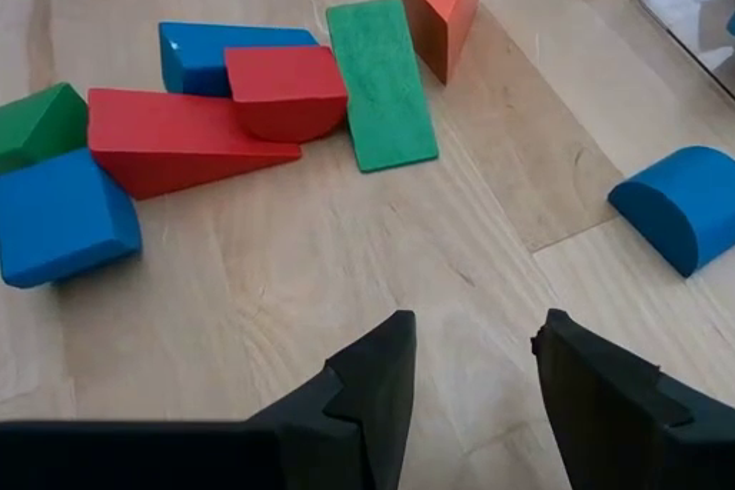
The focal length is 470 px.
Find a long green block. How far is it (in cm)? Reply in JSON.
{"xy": [392, 129], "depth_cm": 17.1}
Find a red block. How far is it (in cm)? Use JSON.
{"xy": [169, 143], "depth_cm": 15.1}
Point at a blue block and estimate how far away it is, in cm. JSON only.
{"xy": [67, 223], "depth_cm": 13.5}
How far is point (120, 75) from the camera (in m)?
0.194
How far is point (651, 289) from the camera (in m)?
0.150
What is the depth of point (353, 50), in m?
0.173
